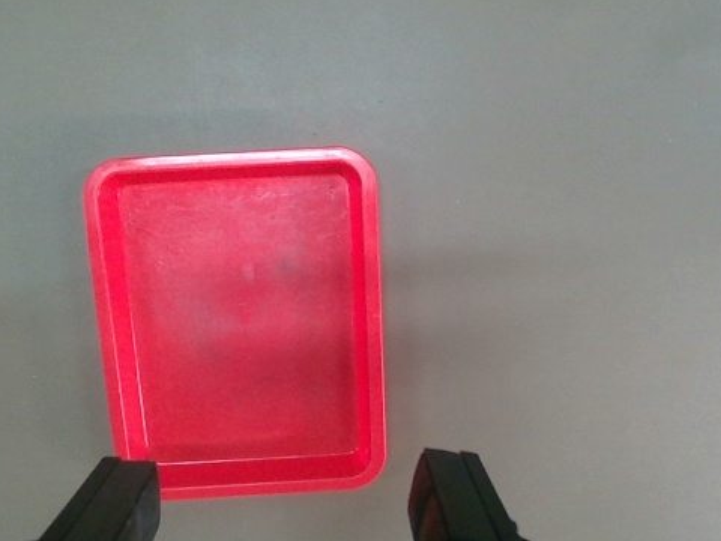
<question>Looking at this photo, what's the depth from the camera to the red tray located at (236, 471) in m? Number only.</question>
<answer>0.581</answer>
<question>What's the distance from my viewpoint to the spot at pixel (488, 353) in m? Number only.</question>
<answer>0.594</answer>
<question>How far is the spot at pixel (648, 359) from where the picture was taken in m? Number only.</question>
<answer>0.609</answer>
